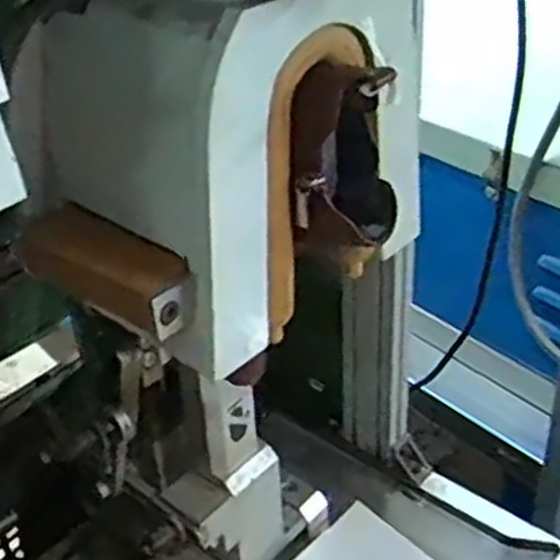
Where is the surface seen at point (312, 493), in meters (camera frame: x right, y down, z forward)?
(0.031, 0.204, 0.820)

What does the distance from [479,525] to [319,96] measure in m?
0.516

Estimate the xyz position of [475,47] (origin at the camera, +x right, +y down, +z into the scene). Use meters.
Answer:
(0.343, -0.407, 1.462)

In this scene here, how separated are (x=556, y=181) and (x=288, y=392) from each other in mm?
382

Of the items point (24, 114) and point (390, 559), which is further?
point (390, 559)

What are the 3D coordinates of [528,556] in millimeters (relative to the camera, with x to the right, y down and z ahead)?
(223, 248, 768)

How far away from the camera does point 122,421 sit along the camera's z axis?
646mm

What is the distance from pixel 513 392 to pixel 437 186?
0.296m

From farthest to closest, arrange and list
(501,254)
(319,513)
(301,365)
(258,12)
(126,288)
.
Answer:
(501,254), (301,365), (319,513), (126,288), (258,12)

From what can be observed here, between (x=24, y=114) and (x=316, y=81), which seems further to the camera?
(x=24, y=114)

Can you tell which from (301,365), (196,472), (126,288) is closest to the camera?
(126,288)

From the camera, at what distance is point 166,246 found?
48.2 centimetres

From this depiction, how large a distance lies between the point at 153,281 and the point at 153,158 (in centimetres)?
7.3

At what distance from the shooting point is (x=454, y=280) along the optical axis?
1.118 metres

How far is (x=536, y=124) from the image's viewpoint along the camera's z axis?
1.390 metres

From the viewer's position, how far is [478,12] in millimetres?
1392

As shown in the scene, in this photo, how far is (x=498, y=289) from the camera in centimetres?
108.2

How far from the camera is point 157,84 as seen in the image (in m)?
0.470

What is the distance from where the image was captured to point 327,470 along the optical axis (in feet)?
2.901

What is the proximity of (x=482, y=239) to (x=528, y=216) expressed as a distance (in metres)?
0.089

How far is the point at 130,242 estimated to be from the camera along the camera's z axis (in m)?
0.495

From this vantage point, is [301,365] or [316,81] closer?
[316,81]

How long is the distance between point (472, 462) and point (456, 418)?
0.196 ft
